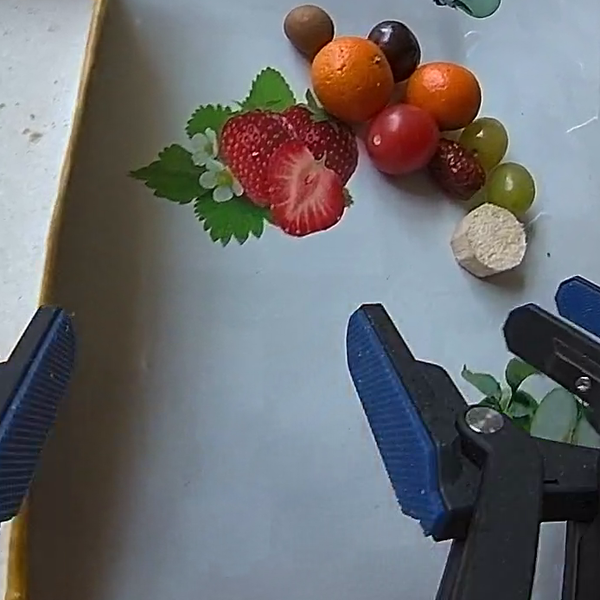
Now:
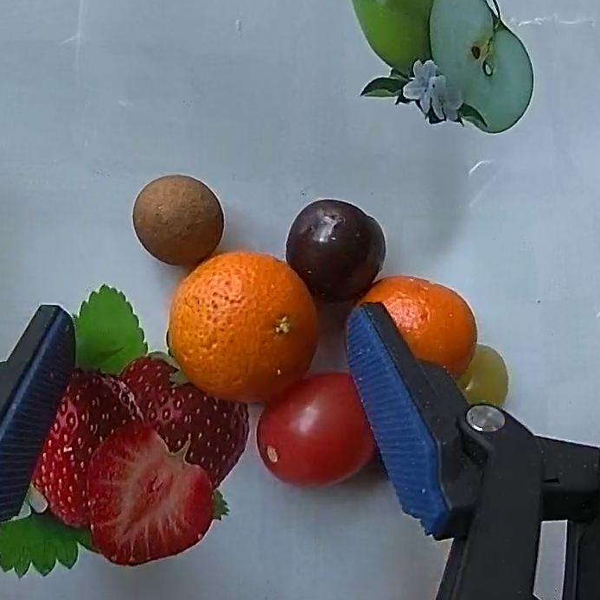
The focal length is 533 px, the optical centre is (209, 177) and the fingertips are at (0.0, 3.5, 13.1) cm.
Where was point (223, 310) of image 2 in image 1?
[338, 60]
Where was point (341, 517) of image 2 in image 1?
[423, 217]
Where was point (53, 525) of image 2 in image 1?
[247, 205]
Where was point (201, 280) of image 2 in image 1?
[329, 46]
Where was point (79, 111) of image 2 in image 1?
out of view
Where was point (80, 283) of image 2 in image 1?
[255, 65]
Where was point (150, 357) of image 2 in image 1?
[298, 105]
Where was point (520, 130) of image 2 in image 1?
[495, 18]
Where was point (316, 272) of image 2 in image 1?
[385, 56]
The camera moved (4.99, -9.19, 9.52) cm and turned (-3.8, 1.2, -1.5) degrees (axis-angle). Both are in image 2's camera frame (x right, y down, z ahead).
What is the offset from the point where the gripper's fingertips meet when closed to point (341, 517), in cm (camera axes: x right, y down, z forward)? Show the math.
Same point in image 1: (423, 217)
Lens distortion: too large to triangulate
Depth by eye ≈ 12.6 cm
Right of the camera ≈ 3.8 cm
Down from the camera ≈ 9.7 cm
Offset = (right, down, depth) - fingertips = (3.8, 9.7, 12.6) - (0.0, 3.5, 13.1) = (3.8, 6.2, -0.5) cm
Between the fingers? no
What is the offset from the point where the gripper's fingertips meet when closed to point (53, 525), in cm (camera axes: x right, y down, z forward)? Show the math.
Same point in image 1: (247, 205)
Lens distortion: too large to triangulate
Depth by eye ≈ 11.1 cm
Right of the camera ≈ -4.0 cm
Down from the camera ≈ 8.9 cm
Offset = (right, down, depth) - fingertips = (-4.0, 8.9, 11.1) - (0.0, 3.5, 13.1) = (-4.0, 5.4, -2.0) cm
Between the fingers? no
